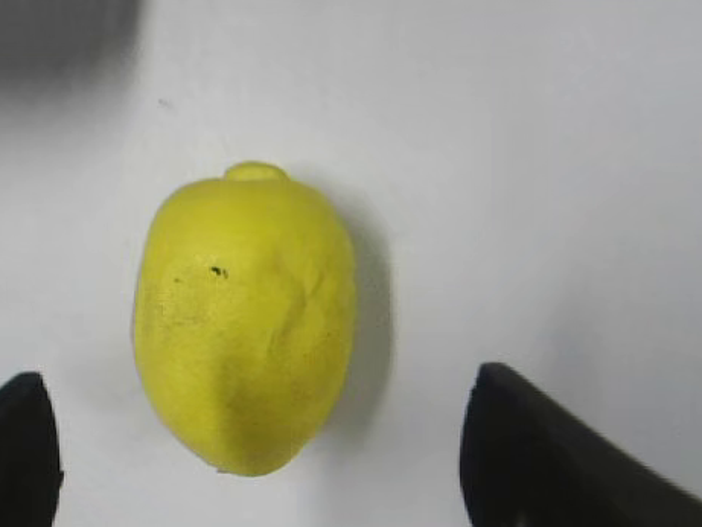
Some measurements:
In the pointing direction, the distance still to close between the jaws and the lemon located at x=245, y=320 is 5.1 centimeters.
